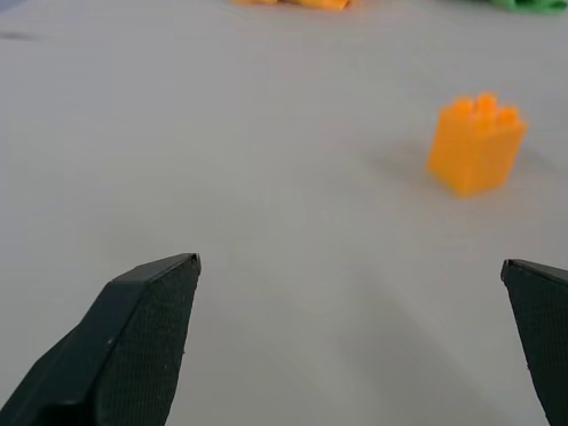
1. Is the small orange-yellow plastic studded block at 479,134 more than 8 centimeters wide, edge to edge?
No.
